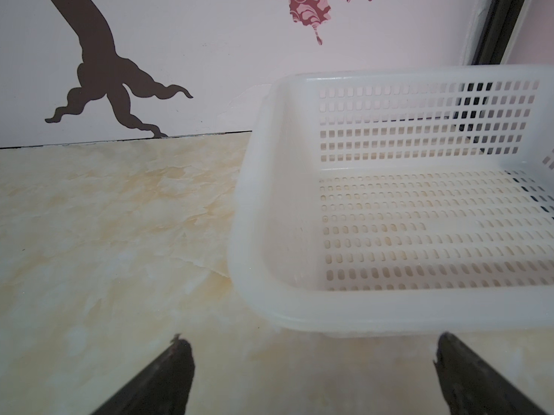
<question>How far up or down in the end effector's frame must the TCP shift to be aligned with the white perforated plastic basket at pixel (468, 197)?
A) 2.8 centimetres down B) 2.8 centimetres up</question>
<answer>A</answer>
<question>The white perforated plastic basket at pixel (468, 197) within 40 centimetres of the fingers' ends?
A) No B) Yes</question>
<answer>B</answer>
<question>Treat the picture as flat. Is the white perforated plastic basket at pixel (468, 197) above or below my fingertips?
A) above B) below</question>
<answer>A</answer>
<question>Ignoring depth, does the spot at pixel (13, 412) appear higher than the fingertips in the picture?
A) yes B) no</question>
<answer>B</answer>
